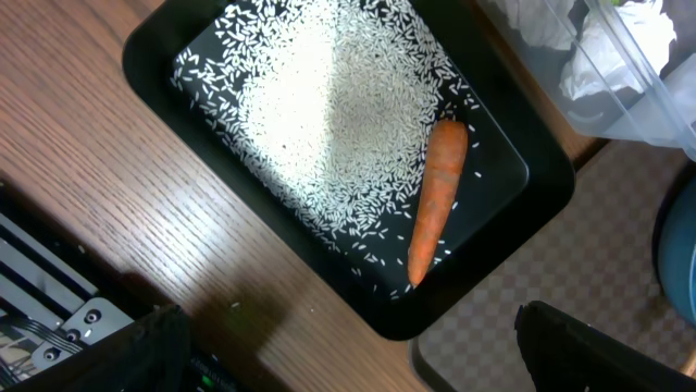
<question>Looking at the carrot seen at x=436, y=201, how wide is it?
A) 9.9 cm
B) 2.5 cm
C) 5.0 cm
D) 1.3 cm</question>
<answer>B) 2.5 cm</answer>
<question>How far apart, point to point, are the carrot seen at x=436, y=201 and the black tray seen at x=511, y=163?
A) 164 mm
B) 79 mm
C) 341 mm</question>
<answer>B) 79 mm</answer>
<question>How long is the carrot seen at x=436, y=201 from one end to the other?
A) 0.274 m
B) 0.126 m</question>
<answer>B) 0.126 m</answer>
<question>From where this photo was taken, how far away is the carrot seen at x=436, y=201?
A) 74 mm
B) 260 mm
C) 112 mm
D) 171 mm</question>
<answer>B) 260 mm</answer>
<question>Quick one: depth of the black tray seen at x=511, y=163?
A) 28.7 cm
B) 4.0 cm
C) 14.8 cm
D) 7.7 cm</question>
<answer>A) 28.7 cm</answer>
